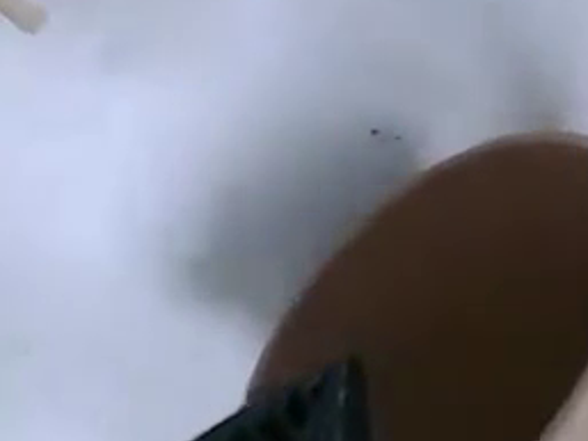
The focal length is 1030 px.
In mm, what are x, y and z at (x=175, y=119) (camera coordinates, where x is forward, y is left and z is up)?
(179, 20, 17)

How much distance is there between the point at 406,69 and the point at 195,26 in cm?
3.6

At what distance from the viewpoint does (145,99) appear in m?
0.177

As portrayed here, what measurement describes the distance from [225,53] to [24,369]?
0.225 ft

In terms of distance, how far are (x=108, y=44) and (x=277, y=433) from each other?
0.271ft

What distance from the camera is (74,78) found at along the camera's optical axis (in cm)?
17.5

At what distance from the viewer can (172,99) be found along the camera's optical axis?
0.178 m

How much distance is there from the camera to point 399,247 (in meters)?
0.164

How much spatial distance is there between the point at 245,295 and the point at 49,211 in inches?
1.47

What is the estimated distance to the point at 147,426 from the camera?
0.657ft

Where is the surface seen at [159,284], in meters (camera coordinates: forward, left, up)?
(0.190, 0.024, -0.012)

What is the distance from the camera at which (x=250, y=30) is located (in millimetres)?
174

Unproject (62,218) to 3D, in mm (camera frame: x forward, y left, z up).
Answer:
(184, 39, 0)

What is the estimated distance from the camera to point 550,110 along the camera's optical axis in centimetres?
18.4

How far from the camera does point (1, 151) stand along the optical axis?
179 millimetres

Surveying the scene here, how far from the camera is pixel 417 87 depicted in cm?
18.0
